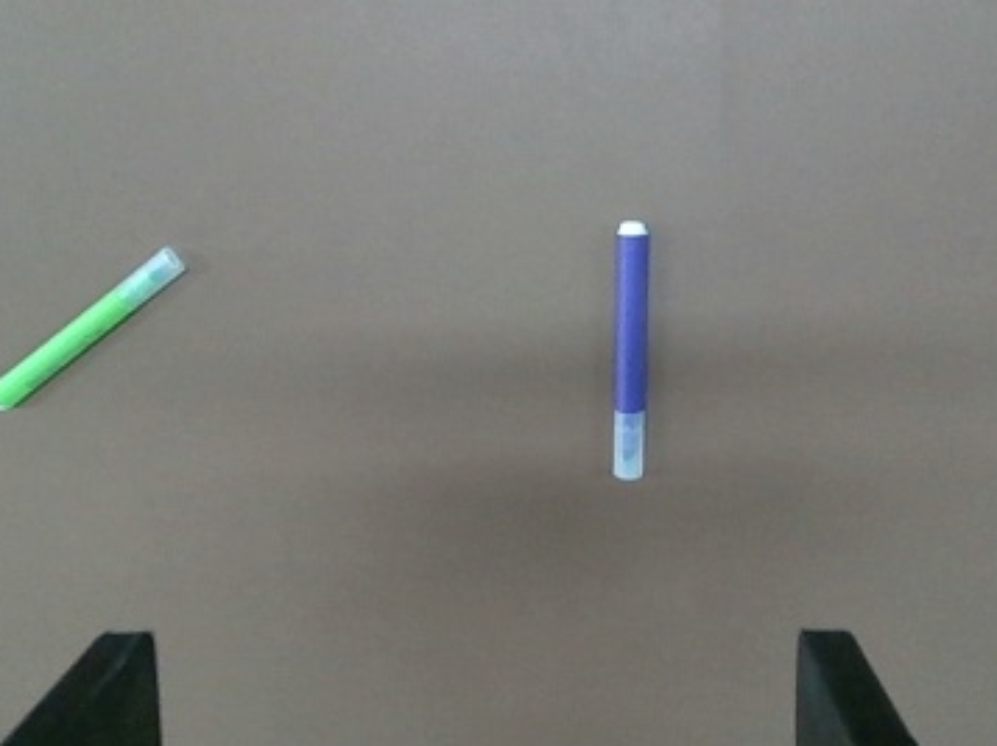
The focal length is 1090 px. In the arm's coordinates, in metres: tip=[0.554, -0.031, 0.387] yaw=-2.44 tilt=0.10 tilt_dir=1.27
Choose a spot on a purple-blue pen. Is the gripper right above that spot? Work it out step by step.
Purple-blue pen: at (635, 241)
Going straight down, the gripper lands at: (592, 259)
Offset right in the image ≈ 0.022 m
Offset up in the image ≈ 0.009 m
Image right, in the arm's axes = (cos(yaw), sin(yaw)) = (cos(-2.44), sin(-2.44)) = (-0.764, -0.645)
Image up, in the arm's axes = (-sin(yaw), cos(yaw)) = (0.645, -0.764)
Move = offset right · image right + offset up · image up = 0.022 · (-0.764, -0.645) + 0.009 · (0.645, -0.764) = (-0.011, -0.021) m
New position = tip + move = (0.554, -0.031) + (-0.011, -0.021) = (0.543, -0.052) m
Distance to move = √((-0.011)² + (-0.021)²) = 0.024 m
Lined up (within 0.02 m)? 0.024 ≥ 0.02, so no
